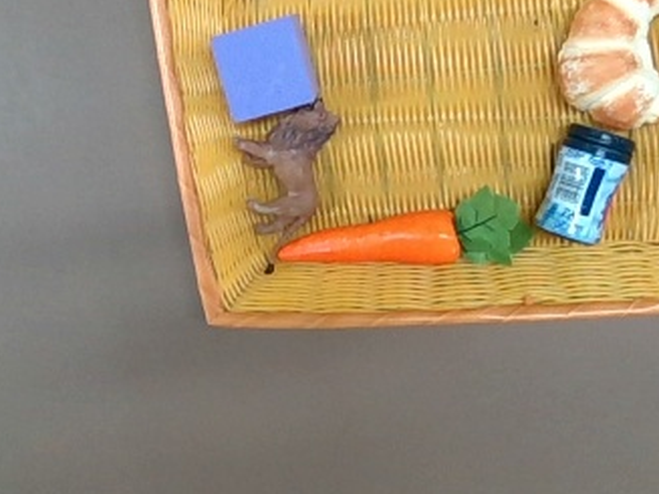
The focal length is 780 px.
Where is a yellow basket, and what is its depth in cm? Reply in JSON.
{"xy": [180, 117], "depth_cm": 55.3}
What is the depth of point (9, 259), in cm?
66.9
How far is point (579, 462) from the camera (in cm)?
62.6
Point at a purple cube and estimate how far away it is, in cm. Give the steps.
Pixel: (265, 67)
Opposite edges: (220, 82), (311, 56)
Apparent span = √((311 − 220)² + (82 − 56)²) = 95 px
Real span ≈ 6.5 cm
Distance = focal length × real span ÷ apparent span = 780 × 6.5 ÷ 95 = 53.4 cm
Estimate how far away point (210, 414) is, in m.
0.67
